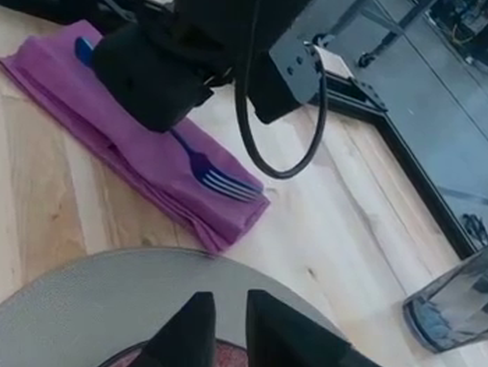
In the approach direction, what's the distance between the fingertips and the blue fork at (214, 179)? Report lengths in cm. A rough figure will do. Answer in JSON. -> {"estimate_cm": 29}
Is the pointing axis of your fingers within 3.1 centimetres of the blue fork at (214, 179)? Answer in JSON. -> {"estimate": false}
